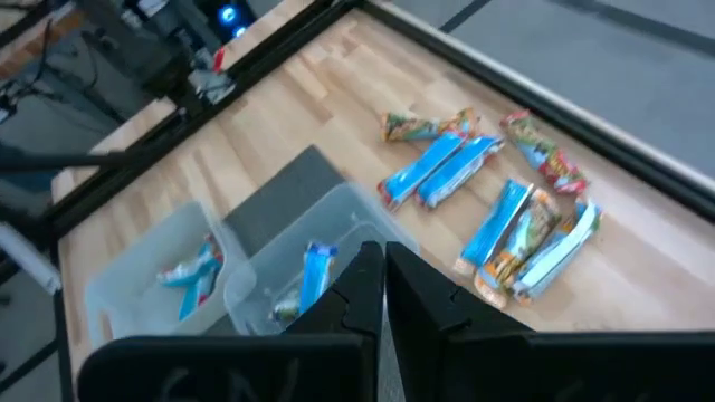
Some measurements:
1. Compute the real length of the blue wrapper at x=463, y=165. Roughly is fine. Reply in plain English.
At its longest, the blue wrapper at x=463, y=165 measures roughly 0.12 metres.
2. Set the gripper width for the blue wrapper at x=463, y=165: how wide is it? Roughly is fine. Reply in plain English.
A gripper closing on the blue wrapper at x=463, y=165 needs an opening of about 0.03 metres.
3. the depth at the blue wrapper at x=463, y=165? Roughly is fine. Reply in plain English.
Measured from the camera, the blue wrapper at x=463, y=165 is 0.44 metres away.
